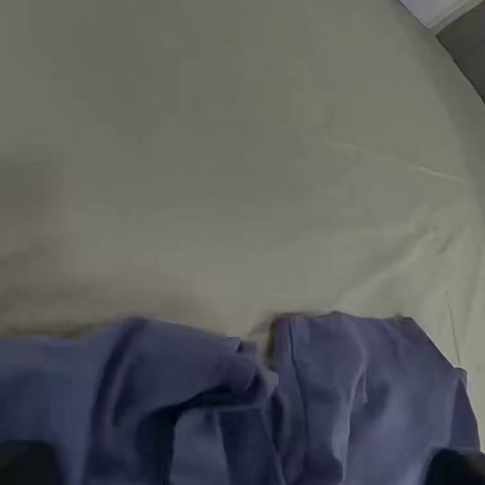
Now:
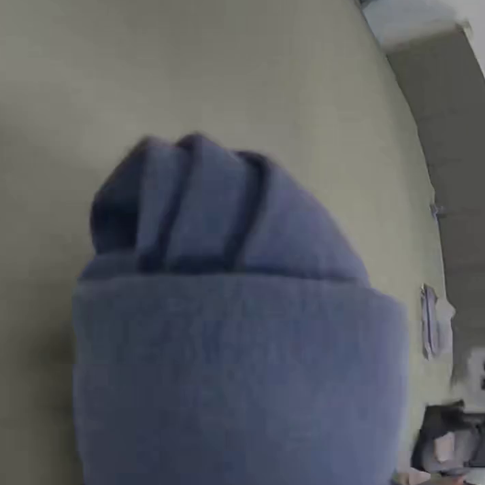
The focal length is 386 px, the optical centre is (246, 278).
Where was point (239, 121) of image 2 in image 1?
[56, 95]
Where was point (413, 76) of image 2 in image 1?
[469, 49]
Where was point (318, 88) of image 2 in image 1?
[261, 51]
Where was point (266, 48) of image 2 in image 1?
[145, 20]
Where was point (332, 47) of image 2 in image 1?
[311, 15]
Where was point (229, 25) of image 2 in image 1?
[75, 9]
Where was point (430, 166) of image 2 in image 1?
out of view
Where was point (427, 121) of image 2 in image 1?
out of view
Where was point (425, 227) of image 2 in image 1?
out of view
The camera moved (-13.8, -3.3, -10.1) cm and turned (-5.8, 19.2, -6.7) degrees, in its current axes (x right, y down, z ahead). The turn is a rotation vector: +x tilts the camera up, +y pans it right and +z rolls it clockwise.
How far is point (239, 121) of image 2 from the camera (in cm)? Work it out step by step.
Match in image 1: (56, 95)
Lens distortion: too large to triangulate
Depth ≈ 22.8 cm
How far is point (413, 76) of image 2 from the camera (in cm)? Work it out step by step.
Match in image 1: (469, 49)
Lens distortion: too large to triangulate
Depth ≈ 106.5 cm
